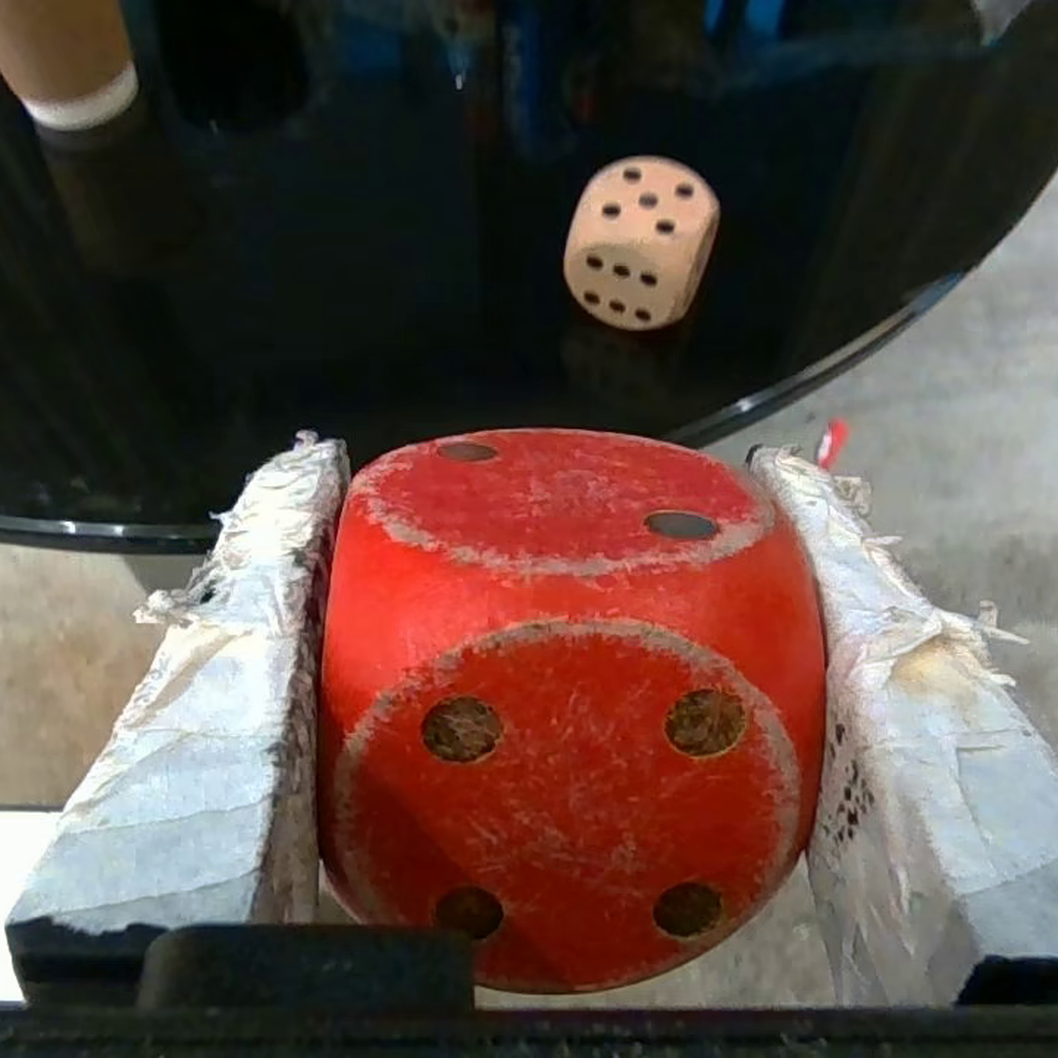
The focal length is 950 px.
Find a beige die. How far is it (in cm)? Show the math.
Pixel: (642, 232)
Endpoints: (611, 325), (666, 159)
Apparent span = sqrt((666 - 611)**2 + (325 - 159)**2) = 175 px
Actual span ~ 6.7 cm
Distance from the camera = focal length * actual span / apparent span = 950 * 6.7 / 175 = 36.4 cm
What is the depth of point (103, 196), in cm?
45.5
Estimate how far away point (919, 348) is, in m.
0.913
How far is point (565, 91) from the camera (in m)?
0.476
